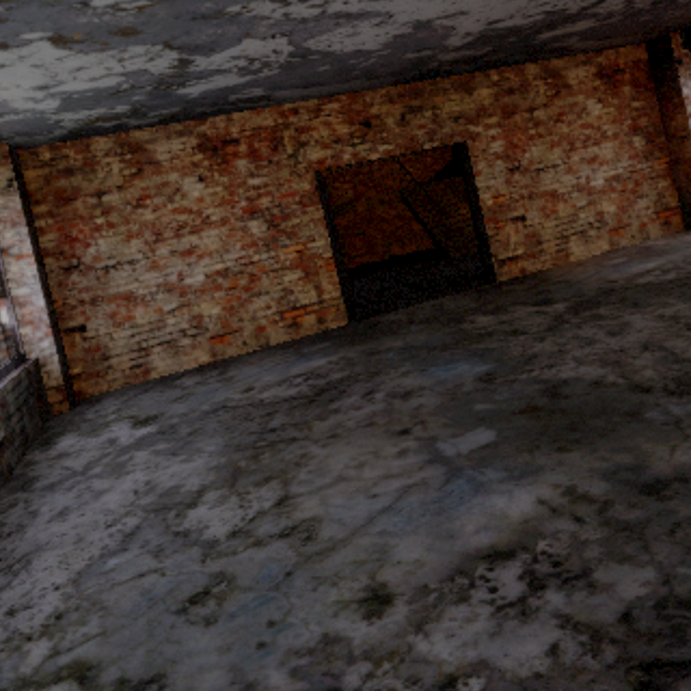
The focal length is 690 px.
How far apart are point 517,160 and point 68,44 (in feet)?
23.4

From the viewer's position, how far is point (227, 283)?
9.40 metres

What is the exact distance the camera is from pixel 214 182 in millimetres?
9167

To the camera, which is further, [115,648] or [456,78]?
[456,78]

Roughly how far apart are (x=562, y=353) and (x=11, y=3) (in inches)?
186

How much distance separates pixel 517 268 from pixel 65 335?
6.37m

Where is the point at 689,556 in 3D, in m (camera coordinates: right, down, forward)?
(1.32, 0.77, 2.74)

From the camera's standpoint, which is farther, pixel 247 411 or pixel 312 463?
pixel 247 411

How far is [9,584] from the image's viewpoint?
13.7 feet

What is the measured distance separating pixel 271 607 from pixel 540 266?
838 centimetres

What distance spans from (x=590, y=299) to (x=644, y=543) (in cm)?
513

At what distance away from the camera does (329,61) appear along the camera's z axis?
7138 millimetres

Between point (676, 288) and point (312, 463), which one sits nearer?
point (312, 463)

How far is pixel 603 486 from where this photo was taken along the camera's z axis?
3430 millimetres

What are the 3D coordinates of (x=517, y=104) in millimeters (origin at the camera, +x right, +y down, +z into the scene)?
(2681, -3763, 10080)

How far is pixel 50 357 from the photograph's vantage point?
845 cm

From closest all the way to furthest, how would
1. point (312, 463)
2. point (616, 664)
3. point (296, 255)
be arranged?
point (616, 664)
point (312, 463)
point (296, 255)

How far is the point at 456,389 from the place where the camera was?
5555mm

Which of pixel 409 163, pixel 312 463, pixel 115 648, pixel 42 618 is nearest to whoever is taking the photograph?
pixel 115 648

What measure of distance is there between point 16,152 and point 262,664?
759 centimetres

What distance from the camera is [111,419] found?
7.56 m

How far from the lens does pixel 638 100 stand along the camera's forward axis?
10.6m

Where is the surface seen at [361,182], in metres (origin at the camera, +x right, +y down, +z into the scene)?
(0.49, -4.64, 18.77)
